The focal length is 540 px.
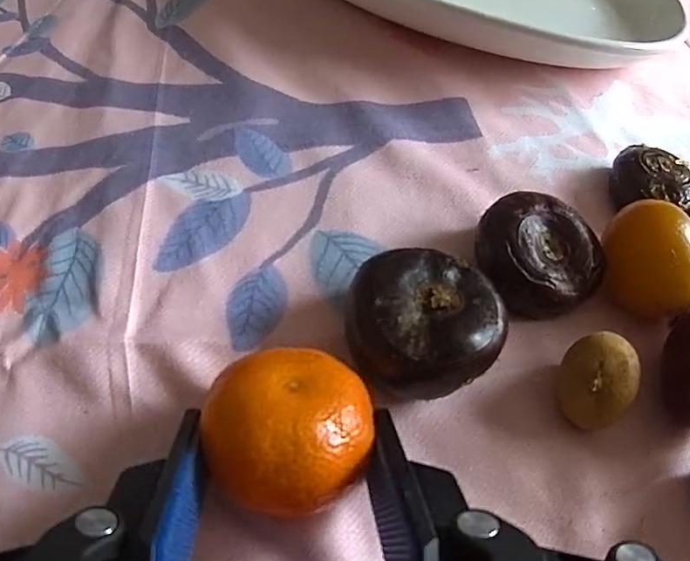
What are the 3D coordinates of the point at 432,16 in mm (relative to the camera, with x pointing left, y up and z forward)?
(-37, 106, 197)

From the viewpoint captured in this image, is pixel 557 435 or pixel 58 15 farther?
pixel 58 15

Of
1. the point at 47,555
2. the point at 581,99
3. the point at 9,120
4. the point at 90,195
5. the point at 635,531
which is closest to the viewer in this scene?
the point at 47,555

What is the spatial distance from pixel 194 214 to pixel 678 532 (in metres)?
0.178

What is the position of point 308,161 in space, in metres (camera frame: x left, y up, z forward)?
(0.012, 0.041, 0.181)

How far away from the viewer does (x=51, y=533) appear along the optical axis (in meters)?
0.065

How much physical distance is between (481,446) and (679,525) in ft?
0.227

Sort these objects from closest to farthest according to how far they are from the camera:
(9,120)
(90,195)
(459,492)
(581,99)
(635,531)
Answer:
(459,492) < (635,531) < (90,195) < (9,120) < (581,99)

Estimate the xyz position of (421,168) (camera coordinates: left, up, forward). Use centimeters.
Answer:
(-2.7, 3.9, 18.4)

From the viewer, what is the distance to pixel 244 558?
11.1 cm

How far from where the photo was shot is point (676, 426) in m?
0.140

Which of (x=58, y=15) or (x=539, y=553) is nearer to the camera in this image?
(x=539, y=553)

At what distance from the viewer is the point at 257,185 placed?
0.173m

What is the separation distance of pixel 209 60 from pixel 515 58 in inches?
5.49

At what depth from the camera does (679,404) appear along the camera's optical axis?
13.1 cm

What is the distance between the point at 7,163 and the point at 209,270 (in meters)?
0.100

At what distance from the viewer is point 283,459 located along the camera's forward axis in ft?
0.314

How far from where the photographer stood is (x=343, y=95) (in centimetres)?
20.2

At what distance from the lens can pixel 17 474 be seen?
0.112 meters

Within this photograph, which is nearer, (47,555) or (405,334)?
(47,555)

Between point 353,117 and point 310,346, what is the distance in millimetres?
95

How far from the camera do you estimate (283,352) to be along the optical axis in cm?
11.1

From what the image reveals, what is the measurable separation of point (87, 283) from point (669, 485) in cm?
18.3
